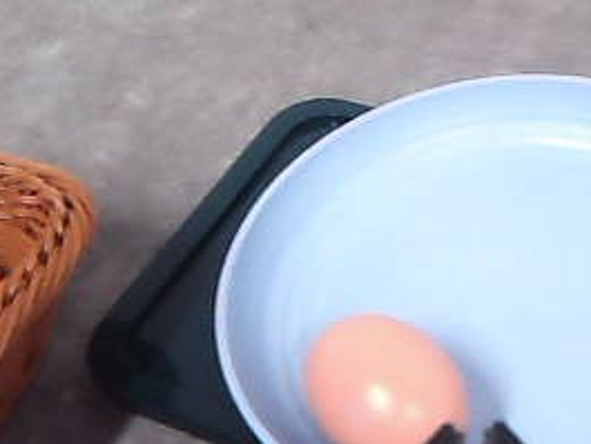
Looking at this photo, what's the depth of point (x=201, y=422)? In cm, please.
=> 34.5 cm
hey which is further back, point (x=275, y=85) or point (x=491, y=155)
=> point (x=275, y=85)
Depth of point (x=172, y=268) from the viewer? In cm, please.
=> 39.4 cm
Quick one: depth of point (x=480, y=387)? In cm, please.
=> 33.0 cm
Estimate how far from the lens point (x=18, y=195) is. In cm, please.
=> 36.6 cm
what depth is point (x=47, y=342) at
In cm, please.
=> 37.0 cm
